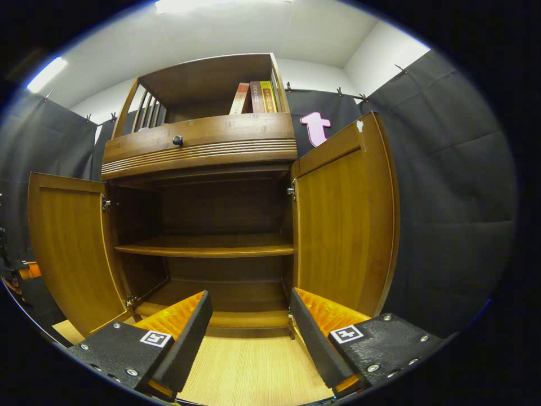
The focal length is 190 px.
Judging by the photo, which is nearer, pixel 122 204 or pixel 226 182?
pixel 122 204

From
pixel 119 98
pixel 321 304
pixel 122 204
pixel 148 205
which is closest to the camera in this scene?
pixel 321 304

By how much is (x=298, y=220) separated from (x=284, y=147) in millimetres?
199

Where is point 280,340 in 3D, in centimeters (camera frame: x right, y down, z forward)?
(6.1, 53.4, 44.8)

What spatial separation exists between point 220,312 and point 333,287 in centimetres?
46.7

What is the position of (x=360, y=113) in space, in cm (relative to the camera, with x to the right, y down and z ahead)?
(67.2, -72.1, 102.9)

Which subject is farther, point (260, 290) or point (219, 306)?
point (260, 290)

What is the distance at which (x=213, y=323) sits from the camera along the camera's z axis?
1.418ft

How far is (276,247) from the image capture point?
0.469 m

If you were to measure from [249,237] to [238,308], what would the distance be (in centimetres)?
31.2

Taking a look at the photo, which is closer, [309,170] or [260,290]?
[309,170]

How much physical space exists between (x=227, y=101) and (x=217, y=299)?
3.579 feet

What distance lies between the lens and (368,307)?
0.501ft

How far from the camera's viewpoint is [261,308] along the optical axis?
549 mm

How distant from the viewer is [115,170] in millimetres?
369

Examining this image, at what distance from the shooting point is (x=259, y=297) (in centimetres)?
63.7

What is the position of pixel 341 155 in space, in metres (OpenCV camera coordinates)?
(0.098, -0.072, 0.223)

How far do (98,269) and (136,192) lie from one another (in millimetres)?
371

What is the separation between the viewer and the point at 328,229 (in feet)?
0.918

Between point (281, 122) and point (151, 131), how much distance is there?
1.196 feet

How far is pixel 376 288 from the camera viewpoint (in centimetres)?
14.9

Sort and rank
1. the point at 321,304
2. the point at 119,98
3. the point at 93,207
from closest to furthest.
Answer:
1. the point at 321,304
2. the point at 93,207
3. the point at 119,98

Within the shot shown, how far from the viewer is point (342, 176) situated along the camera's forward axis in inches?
8.99
